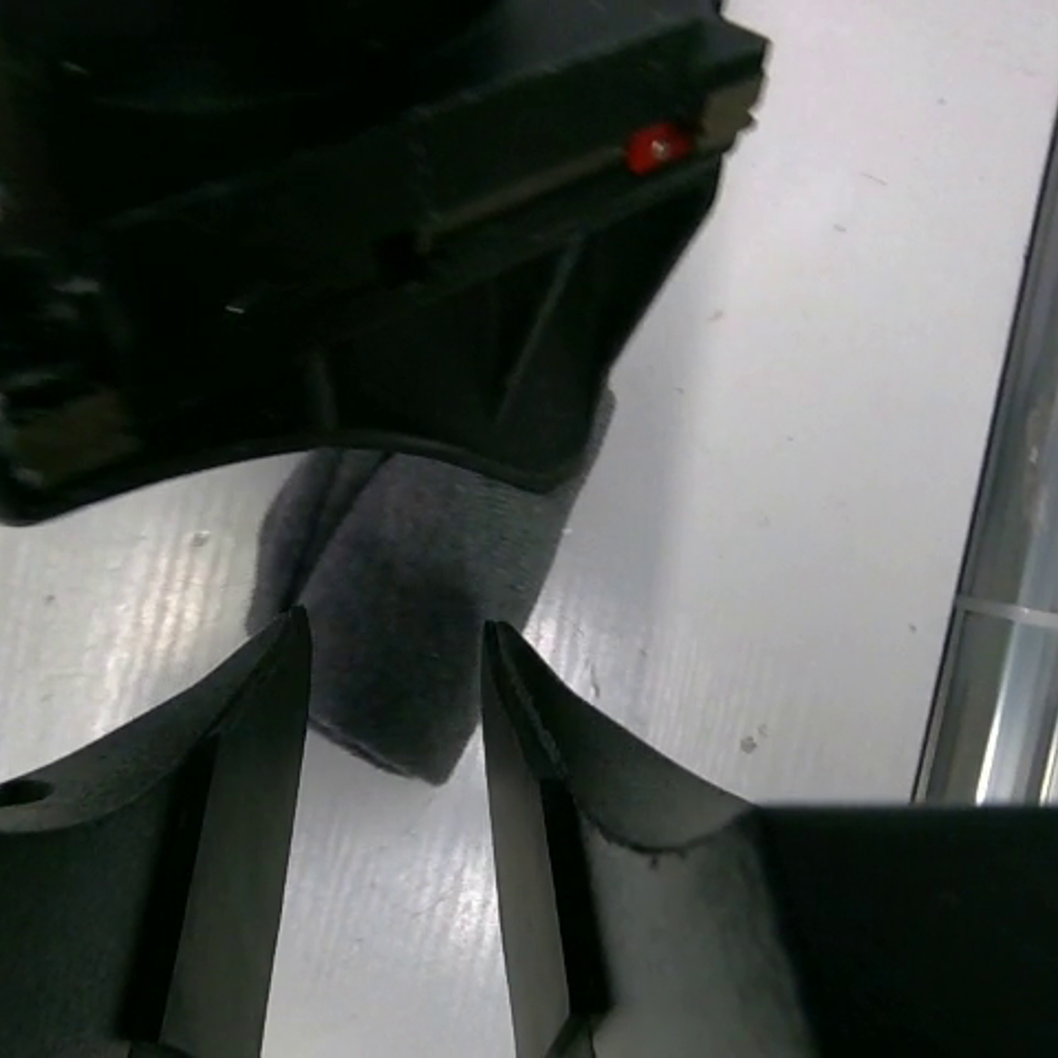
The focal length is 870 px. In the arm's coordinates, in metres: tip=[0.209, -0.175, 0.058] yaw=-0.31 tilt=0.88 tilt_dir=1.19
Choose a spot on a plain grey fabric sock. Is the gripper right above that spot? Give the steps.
Plain grey fabric sock: pixel (404, 552)
Where the gripper would land: (390, 624)
Error right in the picture ≈ 0.003 m
Error up in the picture ≈ 0.014 m
Picture right, in the arm's axes = (cos(yaw), sin(yaw)) = (cos(-0.31), sin(-0.31)) = (0.952, -0.305)
Picture up, in the arm's axes = (-sin(yaw), cos(yaw)) = (0.305, 0.952)
Move = error right × picture right + error up × picture up = 0.003 × (0.952, -0.305) + 0.014 × (0.305, 0.952) = (0.007, 0.012) m
Goal = tip + move = (0.209, -0.175) + (0.007, 0.012) = (0.216, -0.163) m
Length of the move = √(0.007² + 0.012²) = 0.014 m
Lined up (within 0.02 m)? 0.014 < 0.02, so yes
